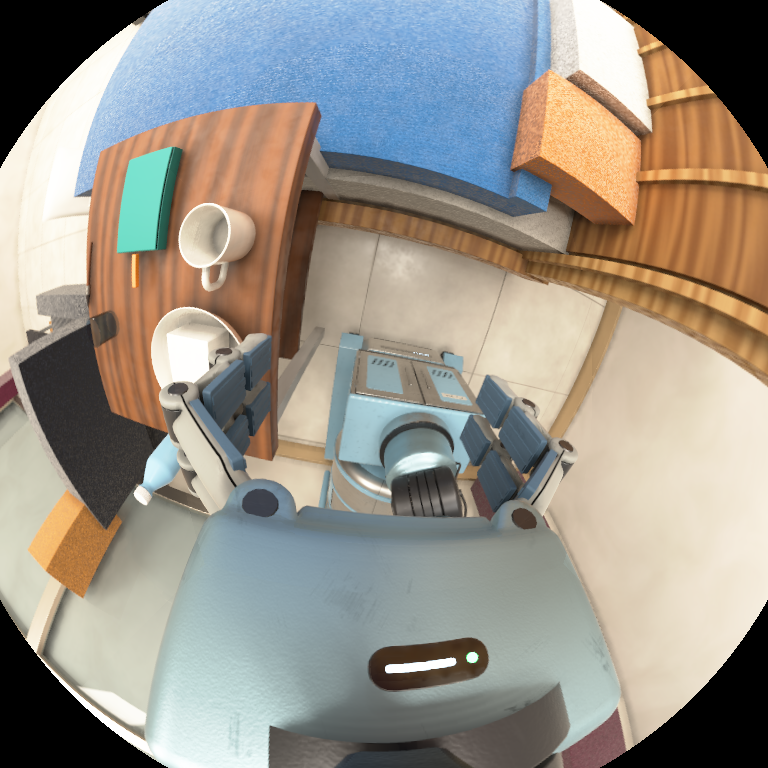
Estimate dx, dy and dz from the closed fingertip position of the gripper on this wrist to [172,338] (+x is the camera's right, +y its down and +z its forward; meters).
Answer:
(-0.307, -0.072, 0.152)

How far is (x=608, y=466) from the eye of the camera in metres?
0.994

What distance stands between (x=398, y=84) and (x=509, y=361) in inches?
50.18

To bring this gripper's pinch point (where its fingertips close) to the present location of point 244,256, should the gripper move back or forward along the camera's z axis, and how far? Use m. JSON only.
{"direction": "forward", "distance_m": 0.179}

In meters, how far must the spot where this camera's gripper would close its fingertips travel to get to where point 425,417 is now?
0.518

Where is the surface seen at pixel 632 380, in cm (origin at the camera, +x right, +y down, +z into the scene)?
(126.5, -1.8, 93.2)

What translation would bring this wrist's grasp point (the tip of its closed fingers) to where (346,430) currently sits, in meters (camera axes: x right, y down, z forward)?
(-0.095, 0.119, 0.546)

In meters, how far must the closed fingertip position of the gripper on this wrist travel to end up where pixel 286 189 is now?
0.338

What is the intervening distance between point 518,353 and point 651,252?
99.3 cm

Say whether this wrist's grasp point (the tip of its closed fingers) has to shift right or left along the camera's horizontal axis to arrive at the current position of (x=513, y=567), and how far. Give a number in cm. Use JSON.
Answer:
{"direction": "right", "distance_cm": 3.1}

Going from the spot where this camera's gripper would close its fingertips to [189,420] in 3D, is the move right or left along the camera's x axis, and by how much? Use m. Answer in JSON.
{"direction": "left", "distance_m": 0.053}

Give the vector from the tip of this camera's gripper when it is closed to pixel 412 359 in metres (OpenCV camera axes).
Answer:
(0.112, -0.097, 0.848)

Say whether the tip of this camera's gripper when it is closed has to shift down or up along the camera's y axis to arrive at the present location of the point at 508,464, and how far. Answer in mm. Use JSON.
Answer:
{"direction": "down", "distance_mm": 36}

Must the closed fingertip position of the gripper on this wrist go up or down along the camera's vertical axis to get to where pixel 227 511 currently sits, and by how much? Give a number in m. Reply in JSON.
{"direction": "down", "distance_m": 0.020}

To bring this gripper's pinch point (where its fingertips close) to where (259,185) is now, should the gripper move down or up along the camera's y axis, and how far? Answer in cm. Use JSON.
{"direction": "up", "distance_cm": 29.1}

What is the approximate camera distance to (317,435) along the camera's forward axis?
4.788 ft

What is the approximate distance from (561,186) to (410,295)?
0.805 meters

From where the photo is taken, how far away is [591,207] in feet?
1.211

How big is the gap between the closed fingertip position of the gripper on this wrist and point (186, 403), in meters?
0.100

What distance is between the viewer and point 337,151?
14.70 inches
